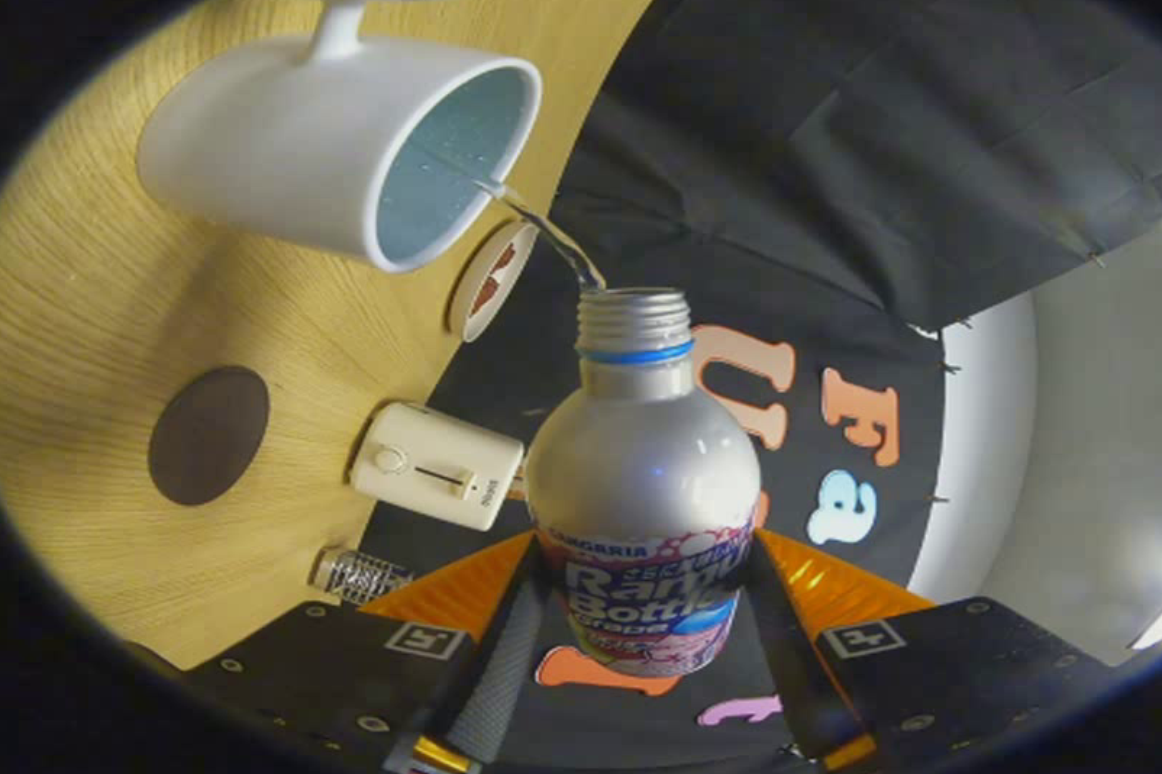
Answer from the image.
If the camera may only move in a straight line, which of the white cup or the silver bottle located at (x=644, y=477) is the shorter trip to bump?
The white cup.
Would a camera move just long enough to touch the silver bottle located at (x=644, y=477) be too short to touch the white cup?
No.
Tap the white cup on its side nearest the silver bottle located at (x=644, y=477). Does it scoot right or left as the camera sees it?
Left.
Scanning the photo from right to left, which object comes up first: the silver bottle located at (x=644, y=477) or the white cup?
The silver bottle.
